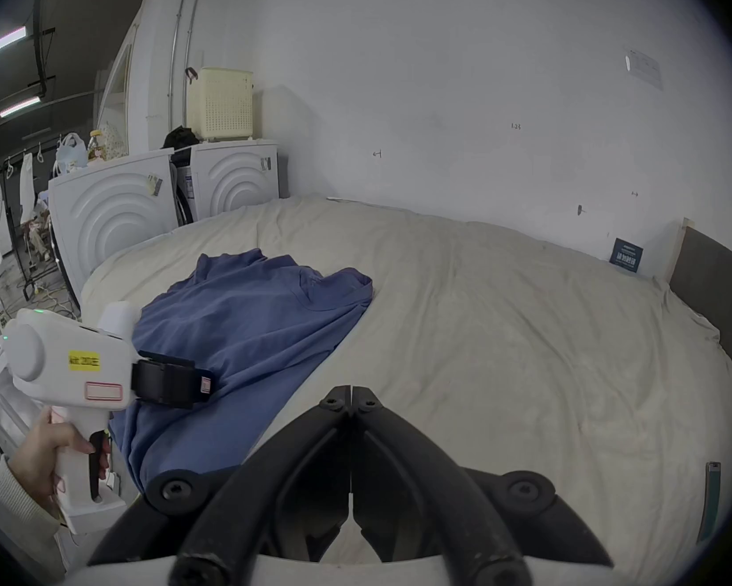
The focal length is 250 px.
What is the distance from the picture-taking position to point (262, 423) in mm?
226

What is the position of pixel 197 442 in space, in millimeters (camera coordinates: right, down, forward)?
(-169, 158, 190)

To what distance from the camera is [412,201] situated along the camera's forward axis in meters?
1.150

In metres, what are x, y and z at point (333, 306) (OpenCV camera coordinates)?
(-0.050, 0.021, 0.389)

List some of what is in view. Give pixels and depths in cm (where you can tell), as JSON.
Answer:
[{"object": "dark headboard", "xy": [725, 297]}, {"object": "shirt", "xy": [248, 319], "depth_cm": 35.5}]

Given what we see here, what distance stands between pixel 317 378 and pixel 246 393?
8.5 cm

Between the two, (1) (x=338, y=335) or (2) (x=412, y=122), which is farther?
(2) (x=412, y=122)

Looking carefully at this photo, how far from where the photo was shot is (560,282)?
0.524m

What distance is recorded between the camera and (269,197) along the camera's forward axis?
4.326 feet

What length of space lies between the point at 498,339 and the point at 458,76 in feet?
3.621

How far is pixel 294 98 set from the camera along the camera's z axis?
3.845ft

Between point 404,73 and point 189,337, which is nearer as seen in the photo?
point 189,337

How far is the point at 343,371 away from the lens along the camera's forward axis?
0.294 meters

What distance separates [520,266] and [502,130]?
65.6 cm

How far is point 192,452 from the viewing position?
18.0 cm

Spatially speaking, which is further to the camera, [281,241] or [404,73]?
[404,73]

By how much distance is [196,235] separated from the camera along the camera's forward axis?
69.7 cm

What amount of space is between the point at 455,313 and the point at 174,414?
1.384ft
